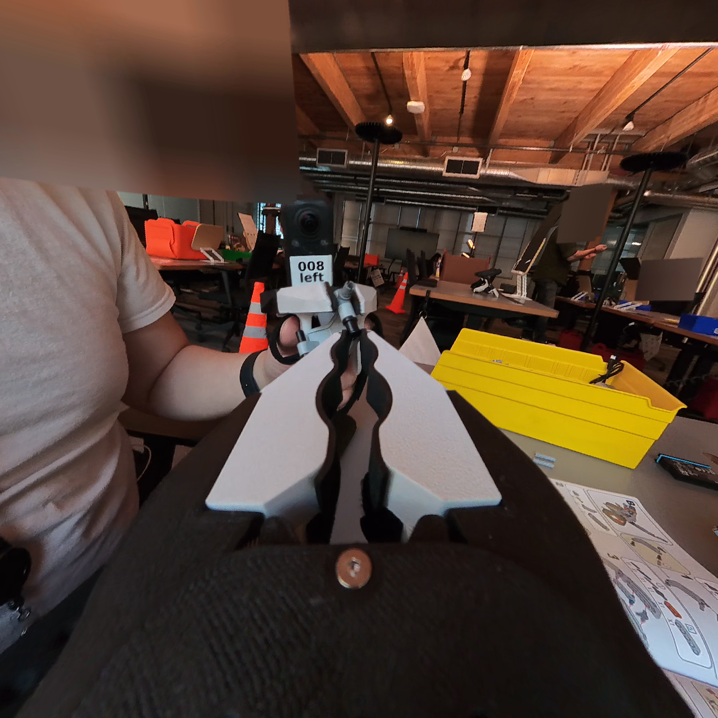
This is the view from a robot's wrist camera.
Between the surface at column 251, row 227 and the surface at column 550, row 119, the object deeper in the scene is the surface at column 550, row 119.
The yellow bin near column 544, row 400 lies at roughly 410 mm from the camera.
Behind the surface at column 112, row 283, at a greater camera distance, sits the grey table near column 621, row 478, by 90 mm.
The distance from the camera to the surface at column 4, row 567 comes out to 185 mm.
